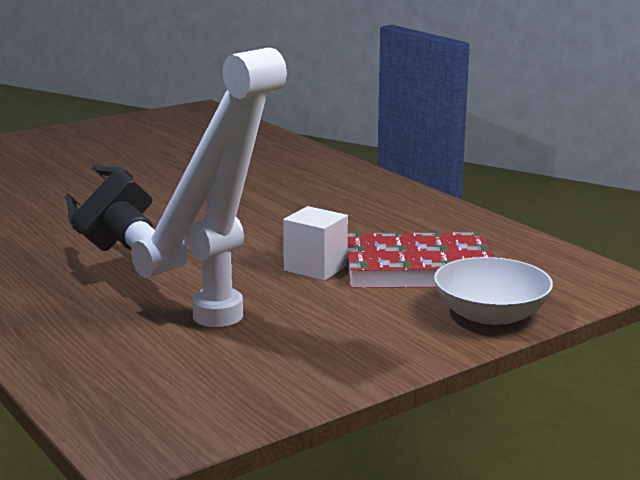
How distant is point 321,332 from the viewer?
146.6 centimetres

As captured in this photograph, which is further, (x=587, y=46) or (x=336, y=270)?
(x=587, y=46)

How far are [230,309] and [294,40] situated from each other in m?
3.099

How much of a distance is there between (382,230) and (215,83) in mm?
3017

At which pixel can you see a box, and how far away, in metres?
[315,242], 1.613 metres

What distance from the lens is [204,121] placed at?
2.467 metres

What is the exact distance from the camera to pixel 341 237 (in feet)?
5.400

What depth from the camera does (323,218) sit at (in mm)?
1634

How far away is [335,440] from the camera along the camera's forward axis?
2.338 metres

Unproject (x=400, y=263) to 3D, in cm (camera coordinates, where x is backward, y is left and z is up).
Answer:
(-161.6, -12.1, -3.5)

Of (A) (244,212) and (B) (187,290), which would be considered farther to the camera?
(A) (244,212)

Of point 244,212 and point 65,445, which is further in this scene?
point 244,212

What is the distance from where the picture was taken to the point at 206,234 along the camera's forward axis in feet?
4.672

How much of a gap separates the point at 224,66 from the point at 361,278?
0.435 metres

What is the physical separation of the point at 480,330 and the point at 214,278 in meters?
0.369

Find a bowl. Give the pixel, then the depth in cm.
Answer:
(493, 288), 156.7 cm

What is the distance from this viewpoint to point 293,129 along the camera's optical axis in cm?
457.5

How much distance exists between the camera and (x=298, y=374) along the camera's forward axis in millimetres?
1356

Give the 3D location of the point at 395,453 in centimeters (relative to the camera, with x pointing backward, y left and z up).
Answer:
(-229.0, -16.0, -45.3)
